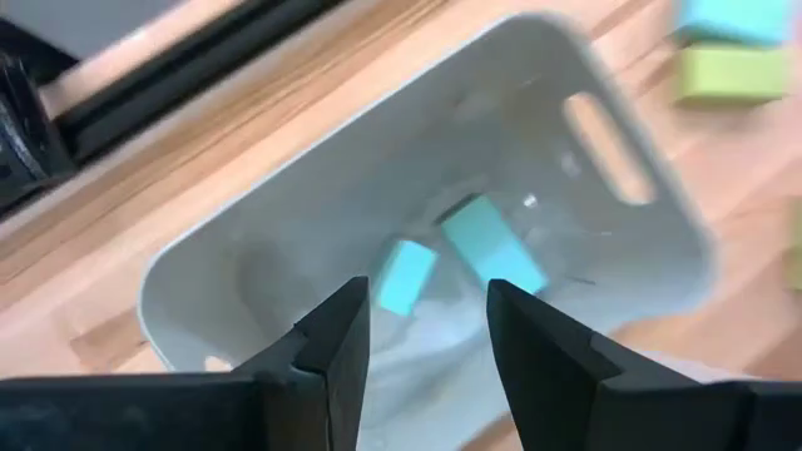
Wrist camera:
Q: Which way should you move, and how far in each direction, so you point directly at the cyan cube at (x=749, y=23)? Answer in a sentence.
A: The gripper is lined up with the cyan cube at (x=749, y=23) once it moves 20cm to the right and 9cm up.
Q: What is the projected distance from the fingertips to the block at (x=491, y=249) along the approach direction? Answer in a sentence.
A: In the gripper's forward direction, the gap from the tips to the block at (x=491, y=249) measures 11cm.
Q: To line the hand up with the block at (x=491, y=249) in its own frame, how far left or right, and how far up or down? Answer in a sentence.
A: It's 4cm to the right and 3cm down in the gripper's frame.
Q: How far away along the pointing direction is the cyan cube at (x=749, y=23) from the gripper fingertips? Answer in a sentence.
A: Projected onto the approach axis, the distance from the fingertips to the cyan cube at (x=749, y=23) comes to 17cm.
